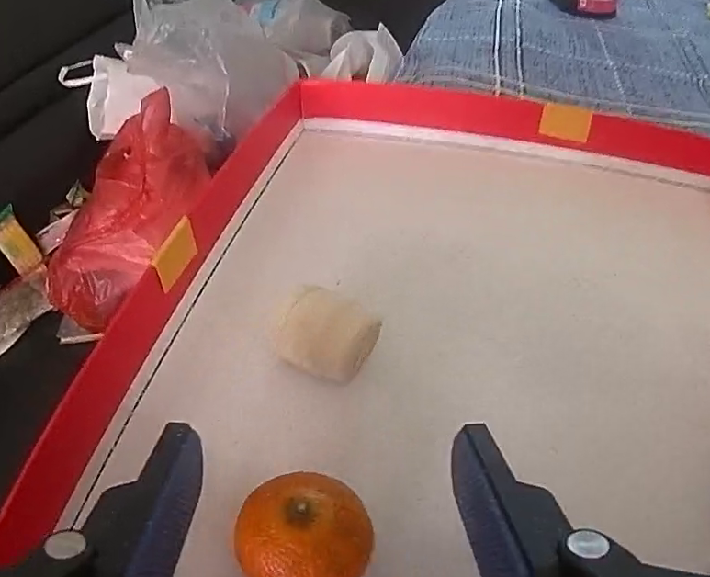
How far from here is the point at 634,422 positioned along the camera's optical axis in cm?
15.4

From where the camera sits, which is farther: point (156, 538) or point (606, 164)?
point (606, 164)

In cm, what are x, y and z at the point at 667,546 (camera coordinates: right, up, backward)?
(8.5, -6.9, -12.4)

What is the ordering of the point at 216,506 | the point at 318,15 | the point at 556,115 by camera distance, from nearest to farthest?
1. the point at 216,506
2. the point at 556,115
3. the point at 318,15

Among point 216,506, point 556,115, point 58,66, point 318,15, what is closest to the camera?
point 216,506

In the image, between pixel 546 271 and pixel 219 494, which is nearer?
pixel 219 494

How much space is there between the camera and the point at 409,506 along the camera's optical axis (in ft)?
0.45

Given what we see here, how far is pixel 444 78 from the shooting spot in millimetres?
322

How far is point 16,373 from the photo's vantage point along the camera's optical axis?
598mm

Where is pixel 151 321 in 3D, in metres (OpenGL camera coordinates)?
(-0.062, -0.010, -0.166)

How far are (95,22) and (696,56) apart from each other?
91.0 cm

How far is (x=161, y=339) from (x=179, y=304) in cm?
1.5

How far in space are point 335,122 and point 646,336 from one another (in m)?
0.18

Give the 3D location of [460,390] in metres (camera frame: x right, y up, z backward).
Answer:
(0.031, -0.030, -0.164)

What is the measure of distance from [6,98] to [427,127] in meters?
0.77

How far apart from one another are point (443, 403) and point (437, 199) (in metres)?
0.10

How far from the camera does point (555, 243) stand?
212 mm

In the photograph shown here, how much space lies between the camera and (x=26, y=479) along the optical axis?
113 millimetres

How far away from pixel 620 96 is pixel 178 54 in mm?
513

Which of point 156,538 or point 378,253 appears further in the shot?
point 378,253

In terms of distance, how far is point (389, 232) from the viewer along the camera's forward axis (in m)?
0.22

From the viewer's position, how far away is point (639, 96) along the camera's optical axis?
31.9cm

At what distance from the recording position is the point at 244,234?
0.21m
